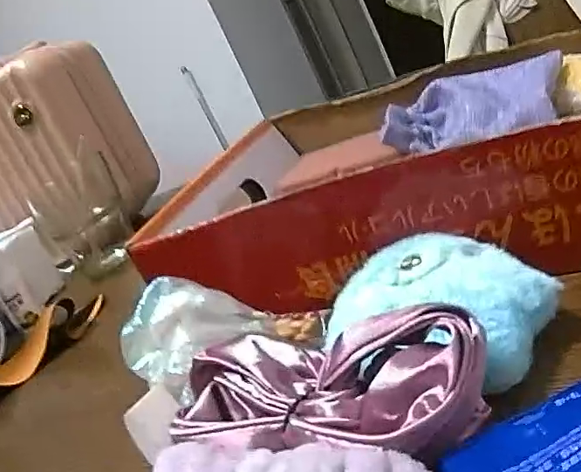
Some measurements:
Along the viewing direction, how far away is the point at (80, 468), in metres? No need to be exact.
Answer: 0.30 m.
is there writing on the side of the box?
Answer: yes, there is
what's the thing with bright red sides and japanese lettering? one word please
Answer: box
Guess how far the purple pouch at (465, 110) is from the lens. [metres] No need to be exact.
Answer: 0.41 m.
How far back from the lens is the red cardboard box at (500, 210), in metres? No need to be exact.
Answer: 0.27 m.
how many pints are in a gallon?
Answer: there are 8 pints in a gallon.
the depth at the point at (479, 253), in metres? No need to be exact.
Answer: 0.25 m.
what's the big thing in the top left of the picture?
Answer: it's a pink hard-shell suitcase with vertical ridges.
